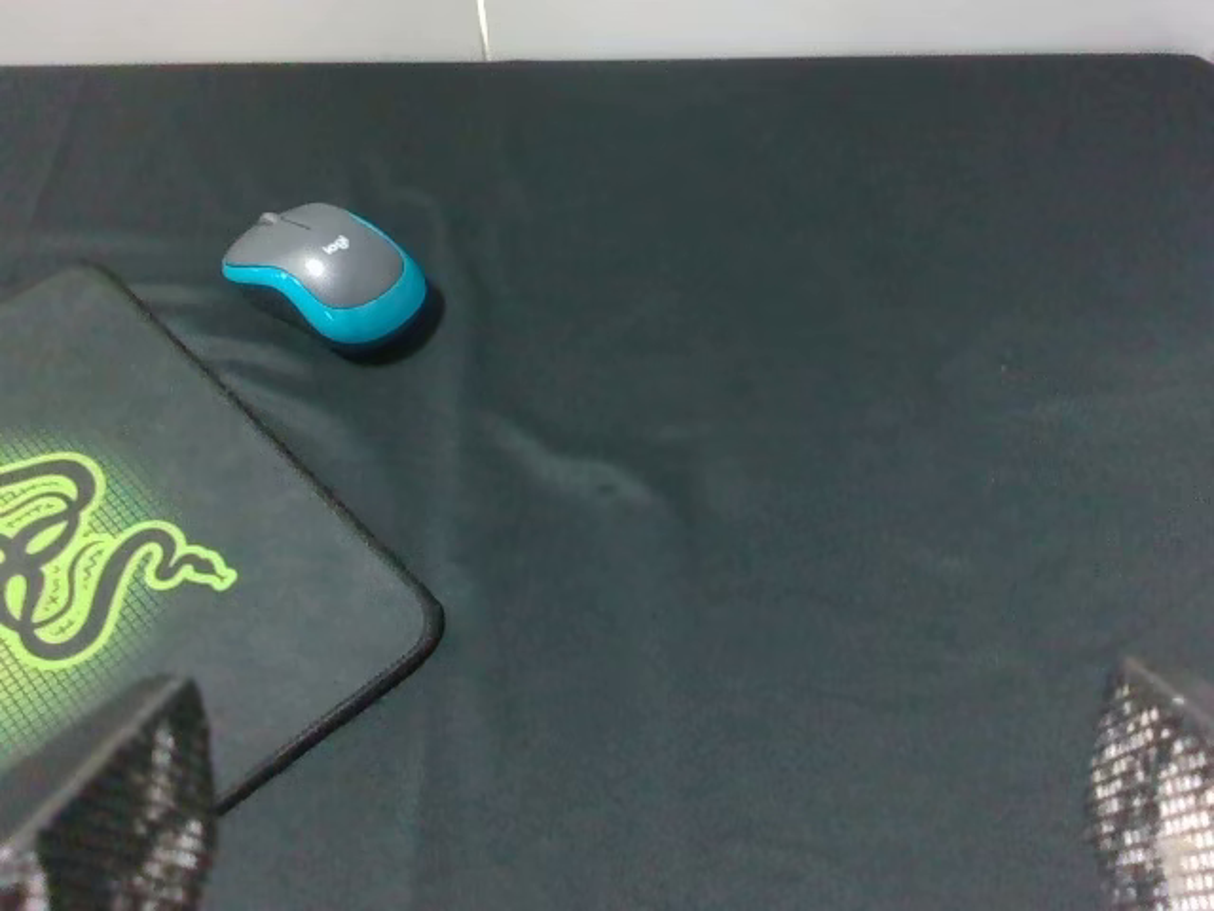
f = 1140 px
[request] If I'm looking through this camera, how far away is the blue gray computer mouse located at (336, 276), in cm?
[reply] 46.4 cm
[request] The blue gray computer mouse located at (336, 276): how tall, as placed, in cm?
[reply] 4.2 cm
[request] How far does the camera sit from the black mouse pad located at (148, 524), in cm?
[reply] 43.2 cm
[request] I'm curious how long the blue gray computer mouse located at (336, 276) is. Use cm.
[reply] 8.1 cm
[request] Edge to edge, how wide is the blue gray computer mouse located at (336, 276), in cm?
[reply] 5.2 cm
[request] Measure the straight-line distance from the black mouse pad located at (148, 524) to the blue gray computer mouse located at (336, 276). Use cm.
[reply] 12.1 cm
